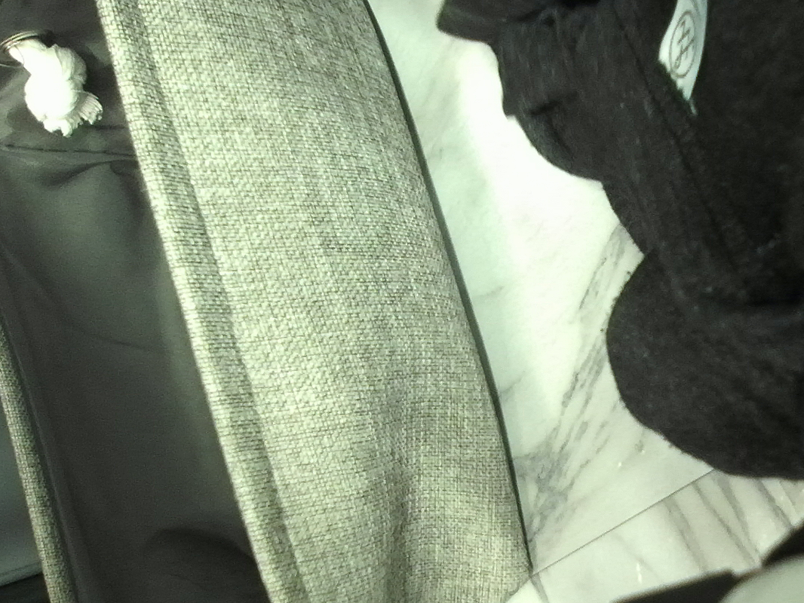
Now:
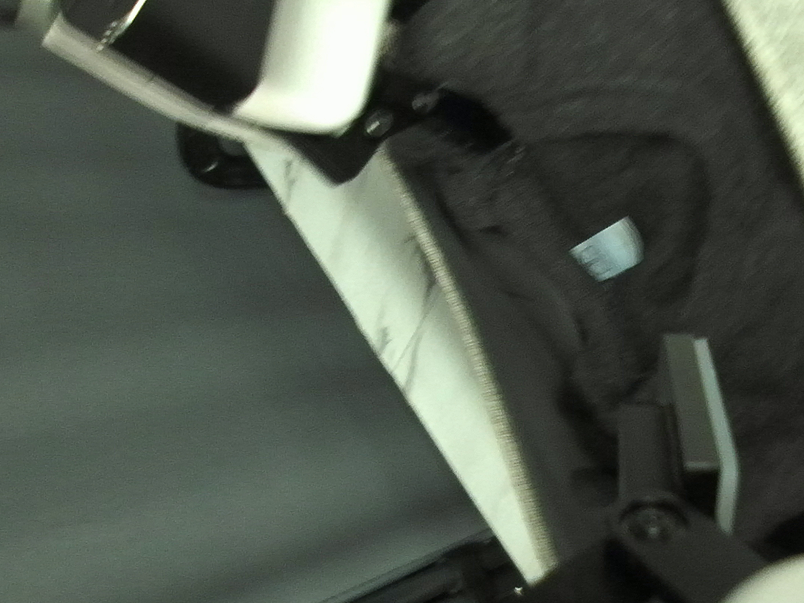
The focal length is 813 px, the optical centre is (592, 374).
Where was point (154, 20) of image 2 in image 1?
moved
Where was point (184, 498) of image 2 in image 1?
out of view
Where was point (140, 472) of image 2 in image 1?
out of view
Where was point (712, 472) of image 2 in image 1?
on the gripper
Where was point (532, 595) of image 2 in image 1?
on the gripper
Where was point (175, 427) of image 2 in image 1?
out of view
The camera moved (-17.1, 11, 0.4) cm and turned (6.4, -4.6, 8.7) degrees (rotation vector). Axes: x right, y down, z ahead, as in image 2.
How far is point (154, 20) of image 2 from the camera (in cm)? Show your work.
In image 1: it moved, so can't triangulate
Estimated depth ≈ 22.1 cm
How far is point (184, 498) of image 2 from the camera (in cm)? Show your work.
In image 1: out of view, so can't triangulate
Estimated depth ≈ 53.2 cm
